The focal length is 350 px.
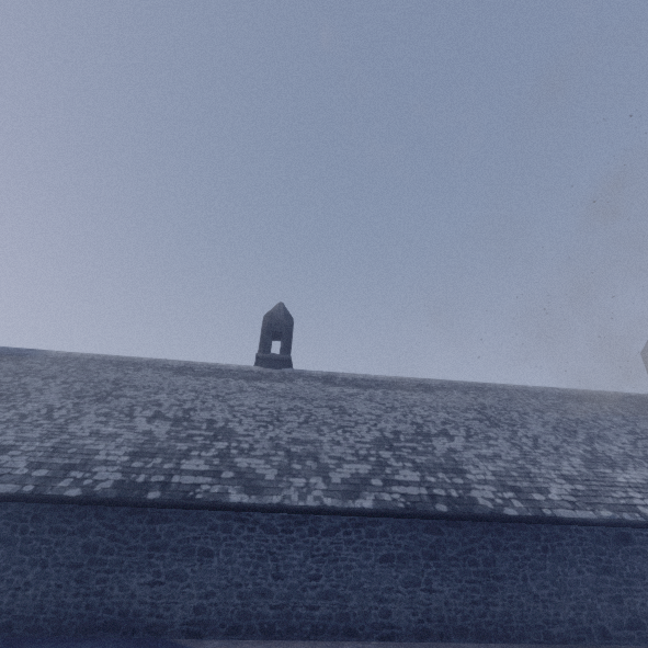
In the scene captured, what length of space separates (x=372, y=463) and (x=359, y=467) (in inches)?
21.1

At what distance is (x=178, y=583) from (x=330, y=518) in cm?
403

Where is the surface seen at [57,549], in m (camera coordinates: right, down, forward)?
(-6.58, 5.65, 8.70)

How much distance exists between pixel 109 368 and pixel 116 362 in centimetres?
78

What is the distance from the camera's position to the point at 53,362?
16.6m

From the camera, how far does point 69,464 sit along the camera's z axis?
1021cm

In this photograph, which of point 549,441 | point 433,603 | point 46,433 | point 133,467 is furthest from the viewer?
point 549,441

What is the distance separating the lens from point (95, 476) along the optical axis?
9.84 m

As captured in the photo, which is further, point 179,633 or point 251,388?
point 251,388

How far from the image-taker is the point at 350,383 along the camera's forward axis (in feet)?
57.7

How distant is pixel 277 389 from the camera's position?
53.3ft

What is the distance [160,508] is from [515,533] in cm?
982

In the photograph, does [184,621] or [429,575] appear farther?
[429,575]

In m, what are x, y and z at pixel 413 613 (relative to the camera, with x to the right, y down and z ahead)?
(2.29, 7.40, 8.61)

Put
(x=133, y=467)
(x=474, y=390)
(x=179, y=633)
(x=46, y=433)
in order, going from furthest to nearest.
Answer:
(x=474, y=390), (x=46, y=433), (x=133, y=467), (x=179, y=633)

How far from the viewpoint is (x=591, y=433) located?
14337 mm

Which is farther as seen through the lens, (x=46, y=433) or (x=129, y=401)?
(x=129, y=401)

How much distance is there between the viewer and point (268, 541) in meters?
9.09

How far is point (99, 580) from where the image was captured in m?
8.48

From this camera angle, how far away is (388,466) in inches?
444

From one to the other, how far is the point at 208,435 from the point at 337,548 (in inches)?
223

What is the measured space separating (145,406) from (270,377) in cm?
569

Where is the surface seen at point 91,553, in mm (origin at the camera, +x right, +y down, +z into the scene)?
(-5772, 5759, 8716)
